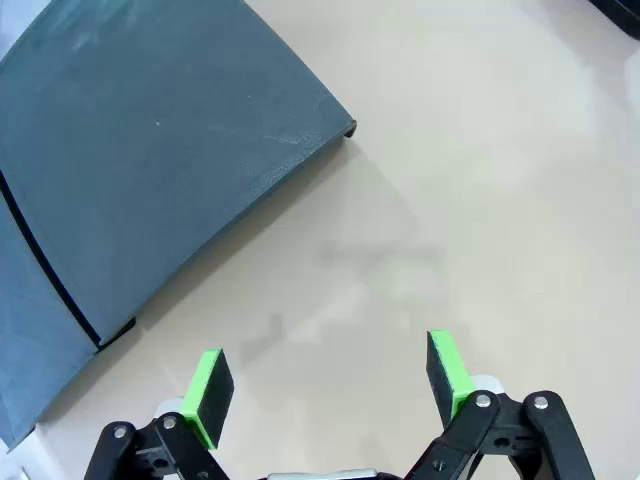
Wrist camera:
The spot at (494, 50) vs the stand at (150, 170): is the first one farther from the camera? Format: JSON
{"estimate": true}
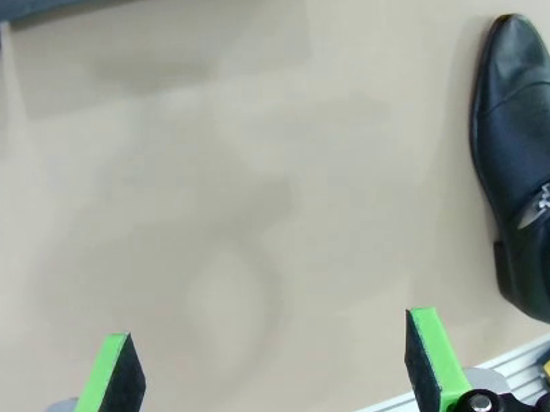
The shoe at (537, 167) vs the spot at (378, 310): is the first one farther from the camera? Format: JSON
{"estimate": false}
